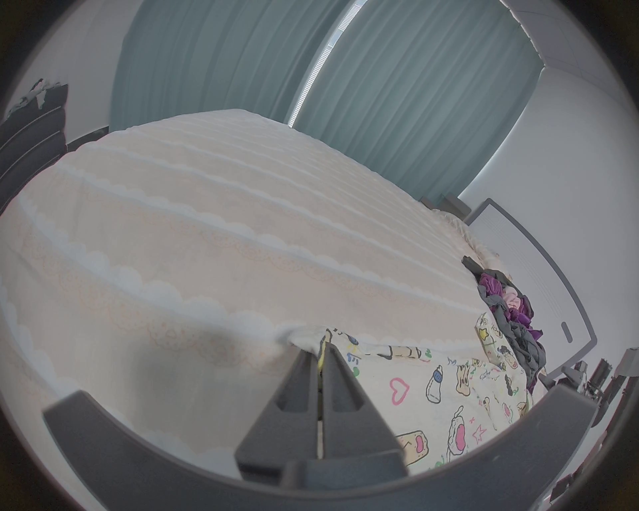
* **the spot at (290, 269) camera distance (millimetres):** 138
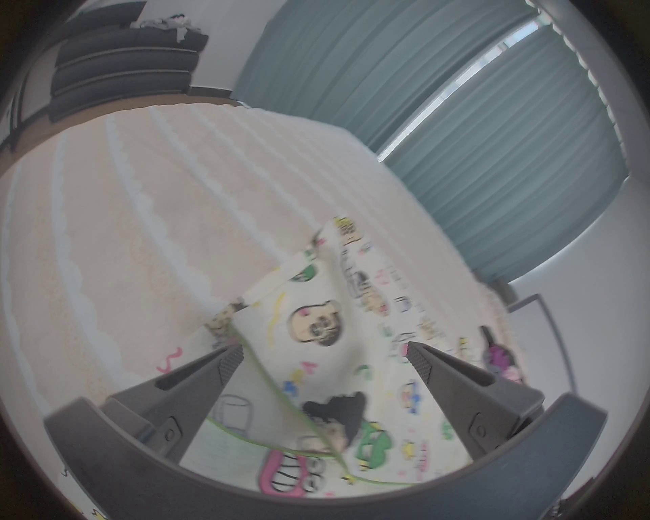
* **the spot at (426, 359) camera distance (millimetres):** 72
